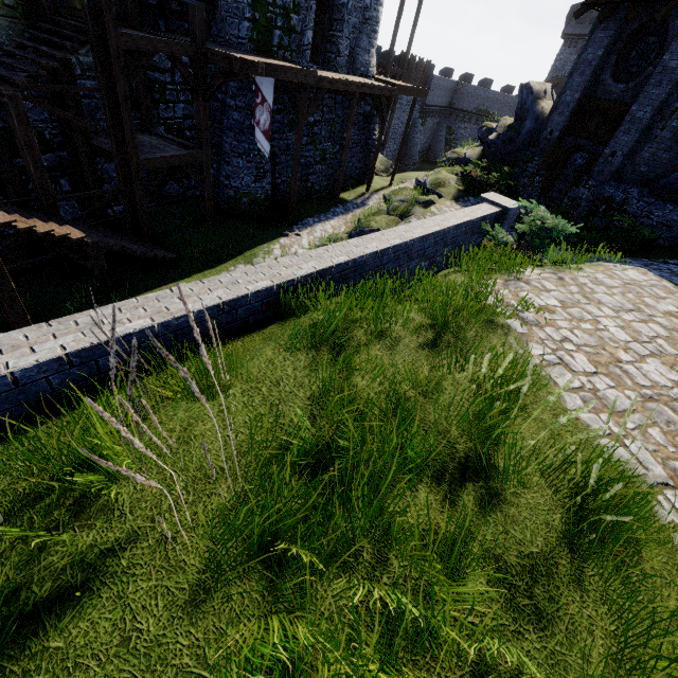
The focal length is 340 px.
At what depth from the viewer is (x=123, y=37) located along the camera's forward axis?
29.5ft

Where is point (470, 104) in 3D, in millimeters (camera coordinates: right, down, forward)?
(16474, -29310, 42344)

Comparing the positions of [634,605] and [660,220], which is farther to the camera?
[660,220]

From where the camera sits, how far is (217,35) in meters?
14.4

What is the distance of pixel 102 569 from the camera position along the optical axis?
183cm

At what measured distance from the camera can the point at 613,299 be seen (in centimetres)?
602

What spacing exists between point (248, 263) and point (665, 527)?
501 inches

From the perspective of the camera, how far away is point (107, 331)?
3180 mm

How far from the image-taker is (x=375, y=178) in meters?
25.9

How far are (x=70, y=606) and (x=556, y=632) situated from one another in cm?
267

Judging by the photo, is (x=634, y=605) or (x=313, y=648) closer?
(x=313, y=648)

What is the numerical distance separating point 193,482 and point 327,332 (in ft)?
6.03

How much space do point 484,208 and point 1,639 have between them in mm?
10580

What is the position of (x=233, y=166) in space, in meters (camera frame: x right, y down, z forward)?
(-4.69, -7.65, 15.07)

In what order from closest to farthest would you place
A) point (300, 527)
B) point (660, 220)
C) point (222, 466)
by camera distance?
point (300, 527) → point (222, 466) → point (660, 220)

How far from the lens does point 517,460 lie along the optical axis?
2656 millimetres

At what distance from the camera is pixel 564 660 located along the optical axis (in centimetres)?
190

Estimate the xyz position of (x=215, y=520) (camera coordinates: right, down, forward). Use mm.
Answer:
(-781, 1149, 2145)

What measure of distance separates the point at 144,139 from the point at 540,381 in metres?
15.3

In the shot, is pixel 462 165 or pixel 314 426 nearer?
pixel 314 426

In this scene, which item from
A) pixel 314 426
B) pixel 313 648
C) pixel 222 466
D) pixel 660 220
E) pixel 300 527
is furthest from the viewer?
pixel 660 220

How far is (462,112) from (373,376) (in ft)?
168

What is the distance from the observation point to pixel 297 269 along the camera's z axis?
15.5 feet
